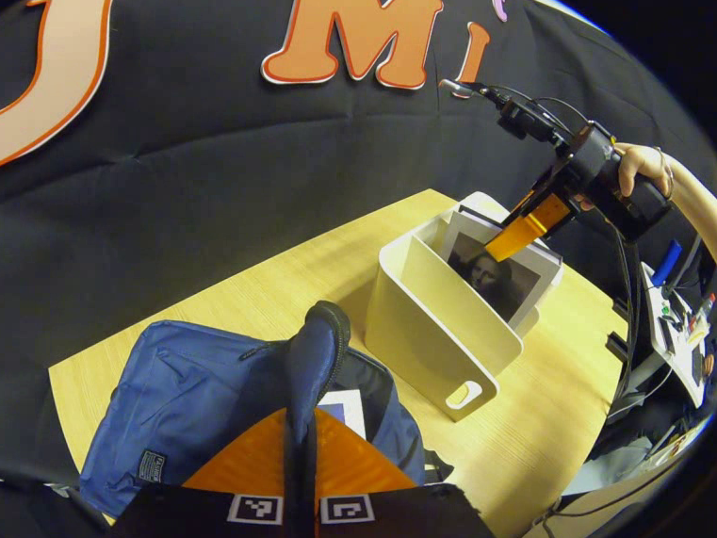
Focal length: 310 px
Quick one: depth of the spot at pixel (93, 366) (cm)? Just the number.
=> 32.5
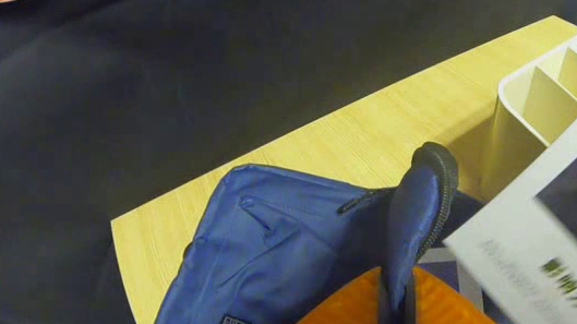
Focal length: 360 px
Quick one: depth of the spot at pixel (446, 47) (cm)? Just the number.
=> 56.7
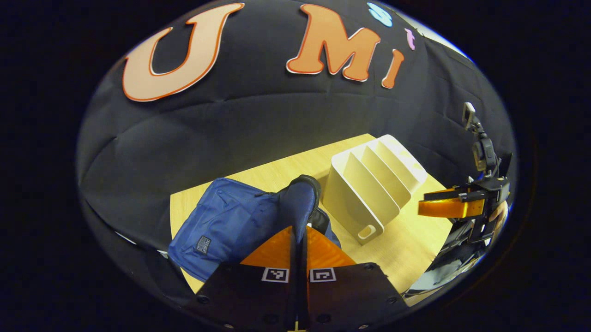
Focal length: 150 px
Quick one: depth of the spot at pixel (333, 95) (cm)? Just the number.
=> 46.5
